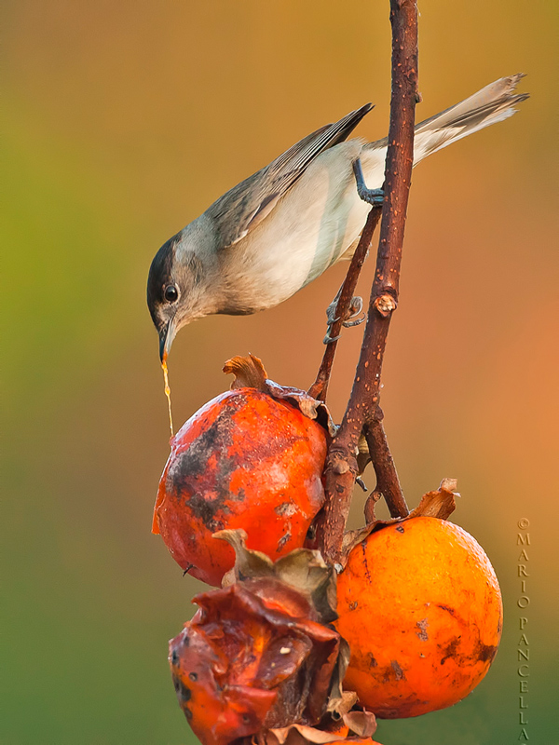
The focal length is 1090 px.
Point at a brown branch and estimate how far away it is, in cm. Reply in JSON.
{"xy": [344, 305], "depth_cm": 35.9}
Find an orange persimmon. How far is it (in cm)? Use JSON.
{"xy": [417, 617], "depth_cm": 30.7}
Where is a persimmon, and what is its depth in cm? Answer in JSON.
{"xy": [241, 475], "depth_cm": 30.9}
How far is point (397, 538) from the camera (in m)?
0.316
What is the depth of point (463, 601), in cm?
31.0
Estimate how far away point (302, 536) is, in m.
0.314
